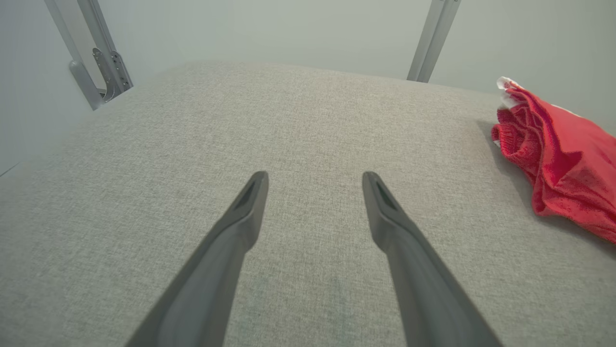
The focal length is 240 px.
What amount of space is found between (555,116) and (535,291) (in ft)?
0.494

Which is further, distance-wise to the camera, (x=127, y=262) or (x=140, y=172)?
(x=140, y=172)

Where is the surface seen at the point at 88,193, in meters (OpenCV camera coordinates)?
(-0.181, 0.025, 0.185)

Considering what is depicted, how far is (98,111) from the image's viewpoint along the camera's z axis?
29.3 cm

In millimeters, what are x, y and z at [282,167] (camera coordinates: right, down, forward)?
(-24, 4, 214)

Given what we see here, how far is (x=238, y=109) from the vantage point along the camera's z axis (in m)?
0.284

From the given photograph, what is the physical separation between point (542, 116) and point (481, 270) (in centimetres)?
15.1

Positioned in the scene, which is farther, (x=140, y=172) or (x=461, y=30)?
(x=461, y=30)

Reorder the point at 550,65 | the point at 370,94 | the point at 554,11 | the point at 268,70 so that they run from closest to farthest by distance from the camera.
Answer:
the point at 370,94 → the point at 268,70 → the point at 554,11 → the point at 550,65

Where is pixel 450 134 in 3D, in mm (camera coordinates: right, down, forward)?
(161, -32, 267)

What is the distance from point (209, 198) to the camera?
187 millimetres

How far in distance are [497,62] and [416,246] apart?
0.834 meters

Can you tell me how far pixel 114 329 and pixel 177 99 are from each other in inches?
10.18

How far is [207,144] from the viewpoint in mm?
233

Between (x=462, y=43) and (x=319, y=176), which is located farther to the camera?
(x=462, y=43)

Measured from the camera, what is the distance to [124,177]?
199mm

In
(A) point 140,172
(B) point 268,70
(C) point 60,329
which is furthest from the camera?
(B) point 268,70

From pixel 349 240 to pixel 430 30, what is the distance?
0.688 m

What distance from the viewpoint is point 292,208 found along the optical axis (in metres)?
0.184

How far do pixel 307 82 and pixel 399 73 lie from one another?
1.540 ft

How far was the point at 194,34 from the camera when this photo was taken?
715mm

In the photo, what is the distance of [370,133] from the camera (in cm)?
25.9

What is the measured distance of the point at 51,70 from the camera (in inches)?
23.88
